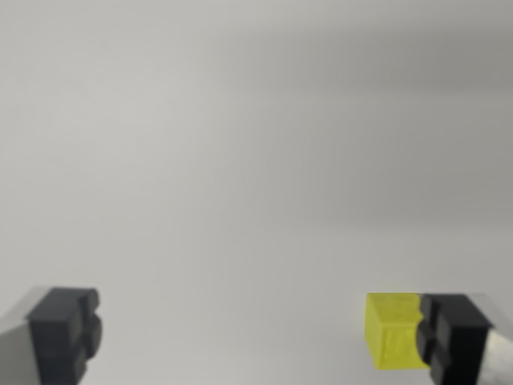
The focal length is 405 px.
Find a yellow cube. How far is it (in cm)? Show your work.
Position in the image: (393, 331)
Endpoints: (396, 293), (396, 369)
Size in pixels = 369 - 293 = 76 px
Real size: about 7.5 cm
Depth = focal length * real size / size in pixels = 405 * 7.5 / 76 = 40.0 cm
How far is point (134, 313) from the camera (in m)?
0.456
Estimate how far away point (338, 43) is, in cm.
37.4
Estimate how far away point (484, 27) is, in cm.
36.7
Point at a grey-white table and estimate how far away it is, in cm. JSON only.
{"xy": [257, 200], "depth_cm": 41.7}
